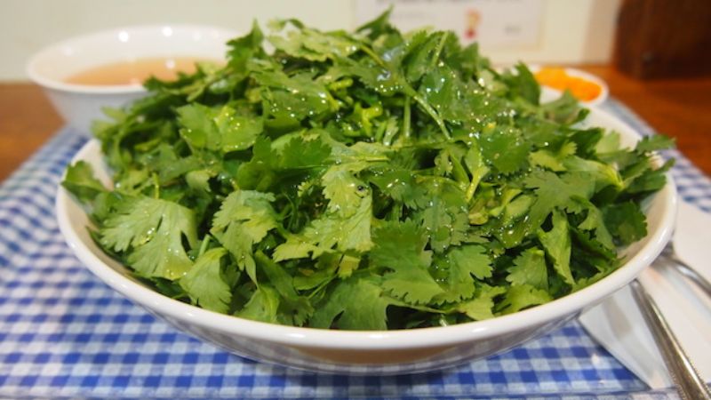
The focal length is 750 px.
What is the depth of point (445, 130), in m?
0.27
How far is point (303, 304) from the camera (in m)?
0.23
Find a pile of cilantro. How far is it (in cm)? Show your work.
Position in the image: (365, 182)
Edges: (67, 173), (654, 191)
Span in pixels = sqrt((654 - 67)^2 + (191 - 173)^2) = 587 px
Physical span ≈ 20.7 cm
Distance = focal length * physical span / span in pixels = 750 * 20.7 / 587 = 26.4 cm
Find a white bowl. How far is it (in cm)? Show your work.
Position in the image: (367, 344)
Edges: (105, 282), (660, 251)
Span in pixels = sqrt((660 - 105)^2 + (282 - 251)^2) = 556 px
Physical span ≈ 17.2 cm
Distance = focal length * physical span / span in pixels = 750 * 17.2 / 556 = 23.2 cm
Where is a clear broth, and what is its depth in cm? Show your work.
Position in the image: (136, 71)
Edges: (65, 80), (216, 62)
Span in pixels = sqrt((216 - 65)^2 + (80 - 62)^2) = 152 px
Physical span ≈ 10.6 cm
Distance = focal length * physical span / span in pixels = 750 * 10.6 / 152 = 52.3 cm
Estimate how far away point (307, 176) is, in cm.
25.4
